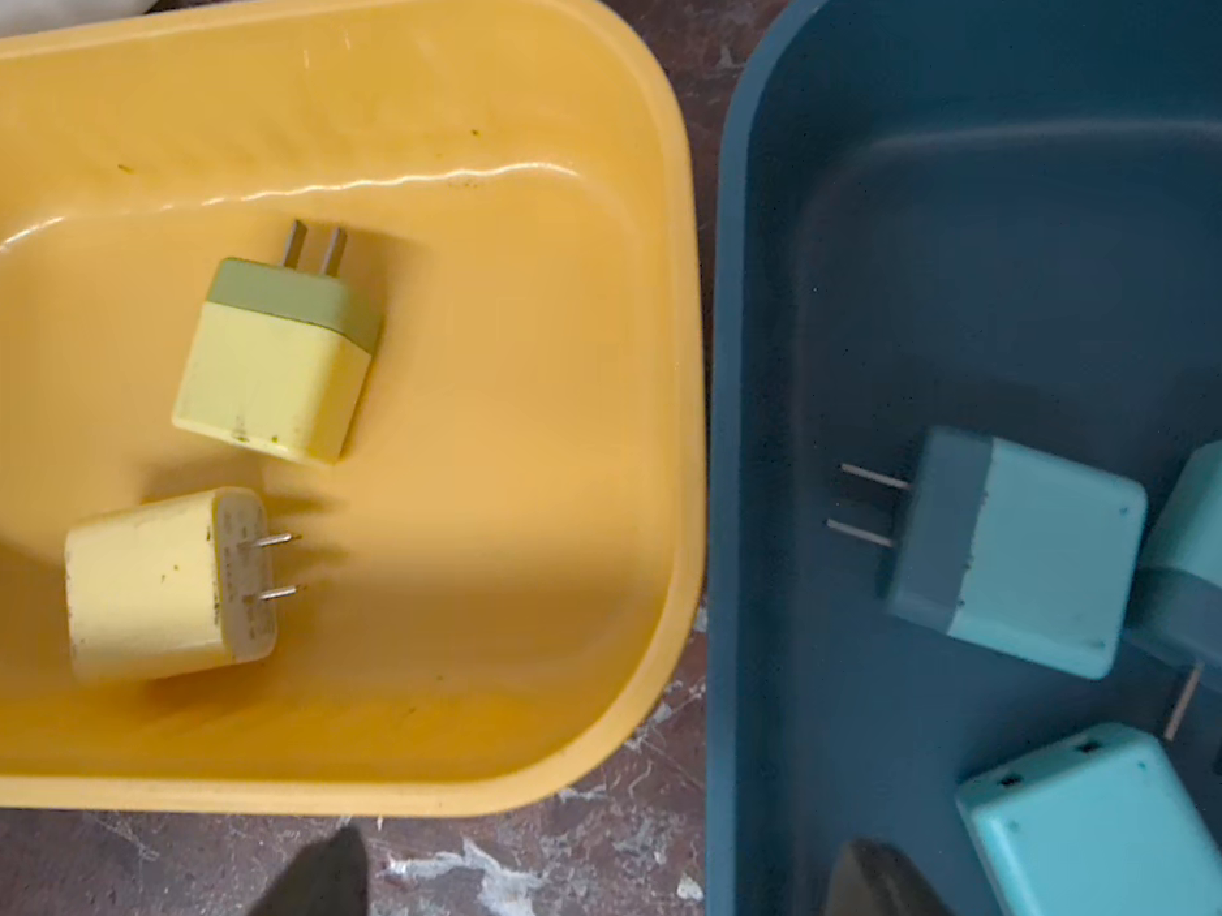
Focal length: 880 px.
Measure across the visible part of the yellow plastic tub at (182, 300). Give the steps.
Real size ≈ 16.2 cm
Edges: (178, 808), (185, 12)
Size in pixels = √((185 − 178)² + (808 − 12)²) = 796 px
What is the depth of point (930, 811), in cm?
20.2
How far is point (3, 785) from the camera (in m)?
0.178
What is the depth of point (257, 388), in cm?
22.4
